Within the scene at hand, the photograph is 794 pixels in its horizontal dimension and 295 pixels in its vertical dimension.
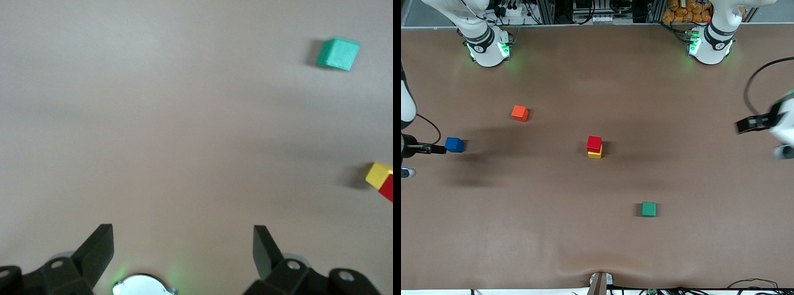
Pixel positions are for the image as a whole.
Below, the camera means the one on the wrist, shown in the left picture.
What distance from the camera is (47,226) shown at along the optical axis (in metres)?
0.69

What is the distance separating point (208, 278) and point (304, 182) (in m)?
0.40

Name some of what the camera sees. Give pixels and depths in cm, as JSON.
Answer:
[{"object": "green cube", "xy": [337, 54], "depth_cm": 45.1}]

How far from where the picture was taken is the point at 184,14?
1.598 ft

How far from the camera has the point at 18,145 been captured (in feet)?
2.00

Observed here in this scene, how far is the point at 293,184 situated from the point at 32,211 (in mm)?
725

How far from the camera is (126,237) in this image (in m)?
0.68

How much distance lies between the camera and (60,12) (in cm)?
50.0

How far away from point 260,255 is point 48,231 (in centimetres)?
75.8

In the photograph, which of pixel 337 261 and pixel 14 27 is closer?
pixel 14 27

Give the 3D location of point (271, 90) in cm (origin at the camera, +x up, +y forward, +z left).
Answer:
(13.3, 52.6, -16.2)

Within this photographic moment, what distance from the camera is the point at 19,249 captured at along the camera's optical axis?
0.72 meters

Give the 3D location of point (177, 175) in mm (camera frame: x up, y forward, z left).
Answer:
(-66, 609, 53)

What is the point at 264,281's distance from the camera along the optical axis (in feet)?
0.29

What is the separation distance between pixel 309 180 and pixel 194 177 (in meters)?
0.29

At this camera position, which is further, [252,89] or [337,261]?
[337,261]

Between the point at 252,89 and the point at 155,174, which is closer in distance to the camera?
the point at 252,89

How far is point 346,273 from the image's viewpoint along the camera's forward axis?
96mm
